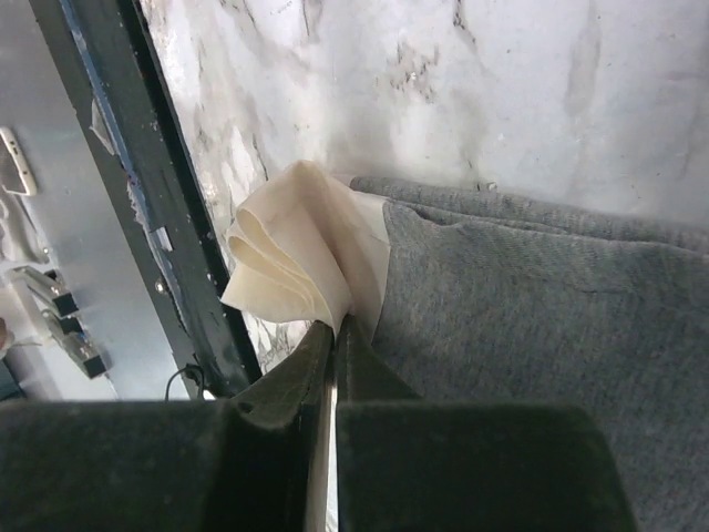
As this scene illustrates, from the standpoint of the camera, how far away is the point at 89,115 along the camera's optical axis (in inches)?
11.38

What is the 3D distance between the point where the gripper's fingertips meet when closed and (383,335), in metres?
0.016

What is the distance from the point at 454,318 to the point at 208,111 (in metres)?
0.138

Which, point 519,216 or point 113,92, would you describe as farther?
point 113,92

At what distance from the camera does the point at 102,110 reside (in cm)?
26.6

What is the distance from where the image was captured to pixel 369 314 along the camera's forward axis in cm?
14.3

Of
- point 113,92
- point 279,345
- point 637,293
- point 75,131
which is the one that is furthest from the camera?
point 75,131

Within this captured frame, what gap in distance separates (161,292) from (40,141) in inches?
9.32

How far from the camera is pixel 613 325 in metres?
0.094

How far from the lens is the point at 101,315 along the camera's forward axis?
0.548m

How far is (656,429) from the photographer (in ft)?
0.309

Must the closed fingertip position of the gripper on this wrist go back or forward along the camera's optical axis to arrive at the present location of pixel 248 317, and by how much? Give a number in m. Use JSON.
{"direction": "forward", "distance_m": 0.089}

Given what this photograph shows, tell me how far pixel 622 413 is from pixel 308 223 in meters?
0.097

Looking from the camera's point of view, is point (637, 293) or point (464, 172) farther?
point (464, 172)

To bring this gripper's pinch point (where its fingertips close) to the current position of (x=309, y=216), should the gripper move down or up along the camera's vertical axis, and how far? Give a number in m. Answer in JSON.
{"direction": "up", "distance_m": 0.036}

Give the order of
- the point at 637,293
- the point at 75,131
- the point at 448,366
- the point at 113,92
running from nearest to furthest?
the point at 637,293 < the point at 448,366 < the point at 113,92 < the point at 75,131

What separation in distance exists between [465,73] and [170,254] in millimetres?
247

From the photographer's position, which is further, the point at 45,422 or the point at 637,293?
the point at 637,293

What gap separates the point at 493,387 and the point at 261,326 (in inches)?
5.55

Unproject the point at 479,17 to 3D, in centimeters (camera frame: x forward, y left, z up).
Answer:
(9.4, -2.6, 5.5)

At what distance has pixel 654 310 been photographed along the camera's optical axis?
0.087 metres

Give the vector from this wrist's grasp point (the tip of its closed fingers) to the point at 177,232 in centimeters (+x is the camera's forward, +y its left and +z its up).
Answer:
(12.0, 10.5, 4.2)

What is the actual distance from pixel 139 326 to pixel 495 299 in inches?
15.93

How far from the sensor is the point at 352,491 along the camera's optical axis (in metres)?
0.030

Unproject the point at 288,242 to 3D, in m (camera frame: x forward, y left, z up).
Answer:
(0.129, 0.020, 0.008)

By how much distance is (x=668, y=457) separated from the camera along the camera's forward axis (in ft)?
0.310

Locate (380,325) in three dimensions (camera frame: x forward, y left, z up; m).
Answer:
(0.143, -0.008, -0.019)
